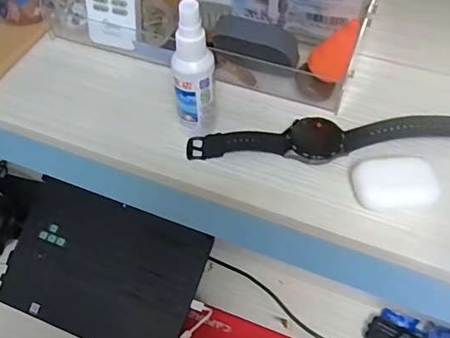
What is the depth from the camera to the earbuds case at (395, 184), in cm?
35.9
